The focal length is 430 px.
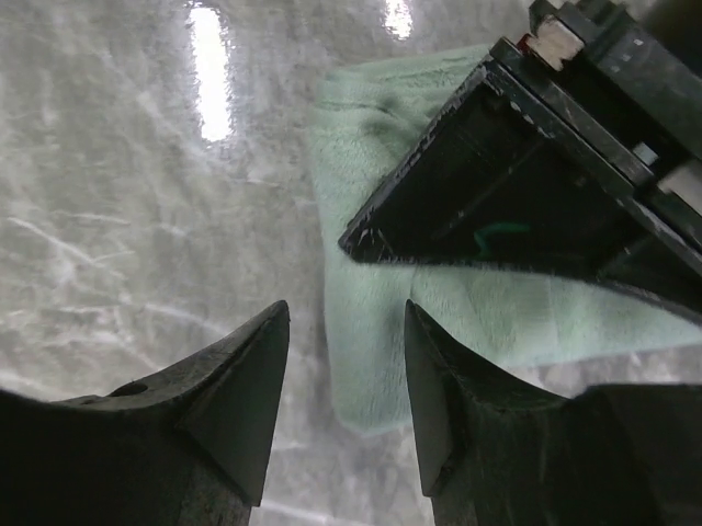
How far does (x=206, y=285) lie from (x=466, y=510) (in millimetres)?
150

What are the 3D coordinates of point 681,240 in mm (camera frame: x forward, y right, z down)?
(102, 77, -5)

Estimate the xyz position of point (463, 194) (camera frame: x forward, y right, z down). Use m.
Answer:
(0.128, 0.031, -0.020)

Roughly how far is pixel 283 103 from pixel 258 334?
0.347ft

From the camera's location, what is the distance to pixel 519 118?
108 mm

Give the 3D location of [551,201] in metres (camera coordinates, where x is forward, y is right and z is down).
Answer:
(0.119, 0.053, -0.016)

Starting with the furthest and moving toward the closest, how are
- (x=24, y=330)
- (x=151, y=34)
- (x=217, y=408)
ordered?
(x=24, y=330) → (x=151, y=34) → (x=217, y=408)

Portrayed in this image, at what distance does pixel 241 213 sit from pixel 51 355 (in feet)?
0.36

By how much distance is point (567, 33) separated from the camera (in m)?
0.09

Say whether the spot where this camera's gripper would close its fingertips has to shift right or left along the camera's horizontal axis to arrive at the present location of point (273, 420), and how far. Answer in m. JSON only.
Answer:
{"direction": "left", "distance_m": 0.020}

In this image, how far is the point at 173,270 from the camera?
0.616 feet

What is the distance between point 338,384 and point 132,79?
14.7 centimetres

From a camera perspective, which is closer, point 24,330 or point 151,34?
point 151,34

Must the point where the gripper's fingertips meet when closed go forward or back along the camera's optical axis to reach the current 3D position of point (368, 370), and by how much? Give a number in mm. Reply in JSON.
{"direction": "forward", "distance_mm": 21}

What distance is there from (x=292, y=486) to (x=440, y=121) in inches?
7.39

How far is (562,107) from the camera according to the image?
0.10 m

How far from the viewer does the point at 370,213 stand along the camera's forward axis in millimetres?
146

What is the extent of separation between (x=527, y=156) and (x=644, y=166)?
27mm

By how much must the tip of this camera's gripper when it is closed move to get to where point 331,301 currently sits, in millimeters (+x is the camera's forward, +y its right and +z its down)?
(23, -6, -2)

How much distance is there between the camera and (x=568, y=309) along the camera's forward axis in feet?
0.64

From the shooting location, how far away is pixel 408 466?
0.709 feet

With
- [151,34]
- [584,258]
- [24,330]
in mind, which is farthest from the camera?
[24,330]

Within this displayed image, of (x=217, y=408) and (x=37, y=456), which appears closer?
(x=37, y=456)

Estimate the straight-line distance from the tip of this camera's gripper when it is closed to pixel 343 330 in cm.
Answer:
2.3

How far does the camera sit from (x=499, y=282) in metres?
0.19

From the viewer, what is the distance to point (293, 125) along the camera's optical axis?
0.18 metres

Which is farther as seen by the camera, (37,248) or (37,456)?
(37,248)
